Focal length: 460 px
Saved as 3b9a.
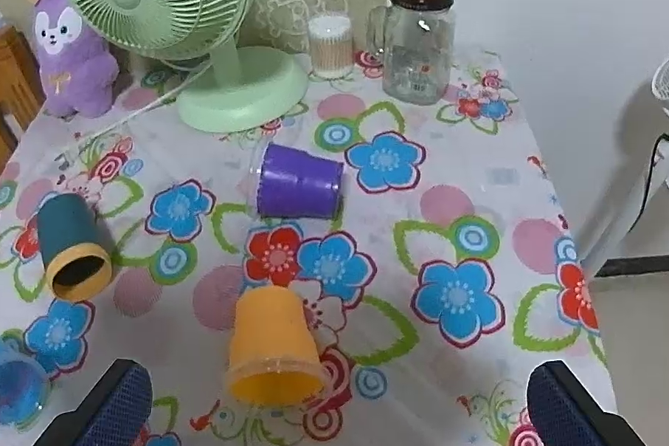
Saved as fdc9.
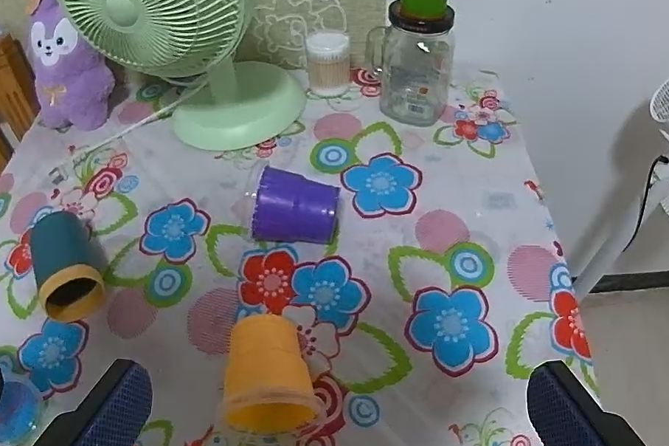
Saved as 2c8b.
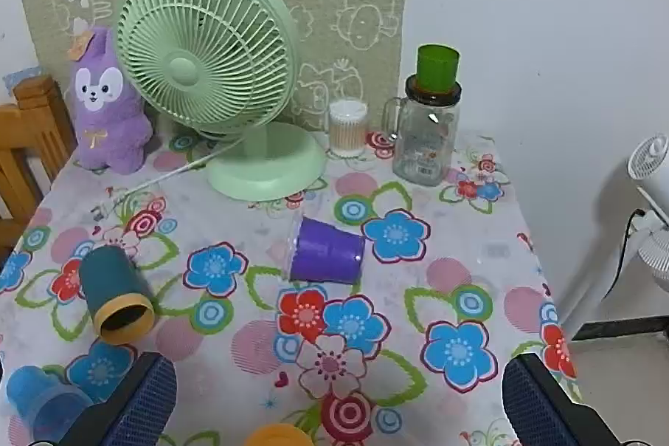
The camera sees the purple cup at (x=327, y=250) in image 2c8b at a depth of 47.0 cm.
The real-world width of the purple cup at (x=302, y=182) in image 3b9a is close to 7.3 cm.
